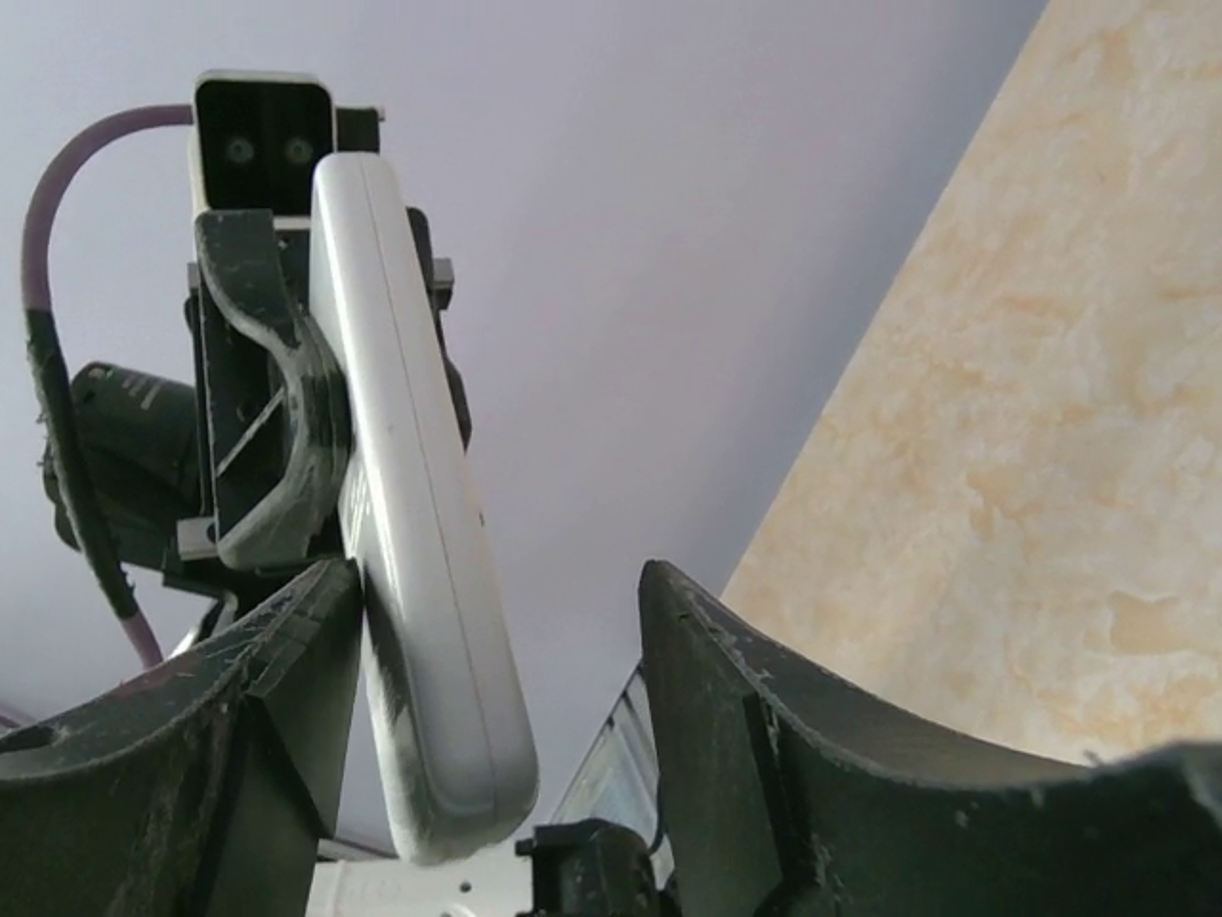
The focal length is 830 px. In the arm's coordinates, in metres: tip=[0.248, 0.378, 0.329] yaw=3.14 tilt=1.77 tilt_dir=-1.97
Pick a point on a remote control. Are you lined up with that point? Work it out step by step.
Remote control: pixel (430, 572)
Going straight down, the gripper lands at: (495, 577)
Offset right in the picture: about 0.008 m (measured in the arm's xy plane; from this camera angle, the point appears left of the landing spot)
Offset up in the picture: about -0.022 m
Picture right, in the arm's axes = (cos(yaw), sin(yaw)) = (cos(3.14), sin(3.14)) = (-1.000, 0.002)
Picture up, in the arm's axes = (-sin(yaw), cos(yaw)) = (-0.002, -1.000)
Move = offset right * picture right + offset up * picture up = 0.008 * (-1.000, 0.002) + (-0.022) * (-0.002, -1.000) = (-0.008, 0.022) m
New position = tip + move = (0.248, 0.378) + (-0.008, 0.022) = (0.240, 0.400) m
Length of the move = sqrt((-0.008)^2 + 0.022^2) = 0.023 m
Lined up (within 0.02 m)? 0.023 >= 0.02, so no
